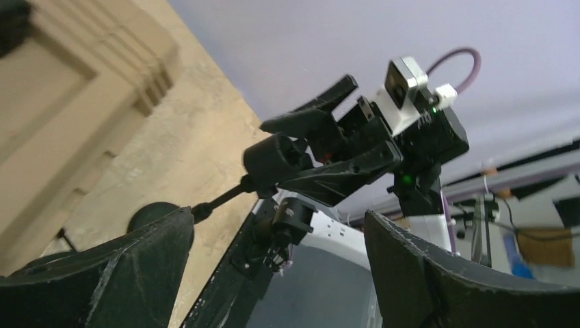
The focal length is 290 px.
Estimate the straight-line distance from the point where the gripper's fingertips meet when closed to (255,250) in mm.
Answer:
514

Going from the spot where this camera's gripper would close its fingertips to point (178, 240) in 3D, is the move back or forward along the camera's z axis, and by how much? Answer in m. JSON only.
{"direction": "back", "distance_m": 0.024}

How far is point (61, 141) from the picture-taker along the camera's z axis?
247 mm

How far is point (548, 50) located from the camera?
55.6 centimetres

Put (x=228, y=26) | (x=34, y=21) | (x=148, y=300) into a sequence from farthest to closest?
(x=228, y=26) > (x=34, y=21) > (x=148, y=300)

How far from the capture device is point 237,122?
74.9cm

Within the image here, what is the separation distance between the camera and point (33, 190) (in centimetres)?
22.2

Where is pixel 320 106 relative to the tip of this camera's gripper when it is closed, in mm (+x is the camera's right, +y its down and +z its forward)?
(38, -94, 190)

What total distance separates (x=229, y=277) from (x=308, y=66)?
51.0 centimetres

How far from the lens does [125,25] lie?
1.086 ft

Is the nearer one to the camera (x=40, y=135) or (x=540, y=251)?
(x=40, y=135)

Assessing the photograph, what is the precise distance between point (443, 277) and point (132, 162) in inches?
21.47

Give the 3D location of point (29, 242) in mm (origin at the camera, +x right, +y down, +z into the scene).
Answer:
(-214, 61, 234)

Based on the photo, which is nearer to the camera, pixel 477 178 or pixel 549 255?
pixel 477 178

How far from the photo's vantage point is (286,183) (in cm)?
28.9

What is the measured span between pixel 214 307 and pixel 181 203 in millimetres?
202

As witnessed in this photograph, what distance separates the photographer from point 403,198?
0.423m

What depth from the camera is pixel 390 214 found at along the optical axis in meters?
0.858

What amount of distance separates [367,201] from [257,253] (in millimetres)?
431

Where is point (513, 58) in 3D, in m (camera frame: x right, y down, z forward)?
(0.437, -0.216, 0.580)

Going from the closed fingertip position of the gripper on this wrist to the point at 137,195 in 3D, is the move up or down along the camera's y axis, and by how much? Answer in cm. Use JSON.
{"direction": "down", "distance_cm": 2.6}

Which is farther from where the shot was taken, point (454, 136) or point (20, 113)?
point (454, 136)

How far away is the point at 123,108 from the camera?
30.9 cm

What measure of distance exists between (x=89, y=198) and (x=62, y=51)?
245mm

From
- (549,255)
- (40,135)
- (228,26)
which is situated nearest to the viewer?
(40,135)

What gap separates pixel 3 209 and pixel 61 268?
20.0 centimetres

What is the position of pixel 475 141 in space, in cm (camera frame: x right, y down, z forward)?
(44.0, -6.2, 71.1)
